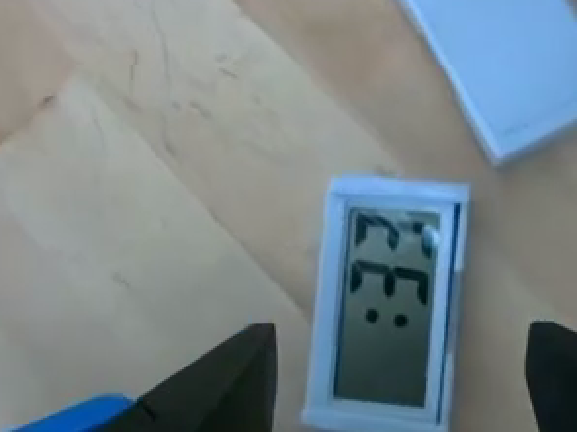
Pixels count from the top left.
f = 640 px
max dimension of the small digital display located at <392, 237> (centimetres): 4.6
width across the small digital display located at <392, 237> (centimetres): 2.2
distance the plain white block located at <488, 4> to the small digital display located at <392, 237> (centimetres): 6.0
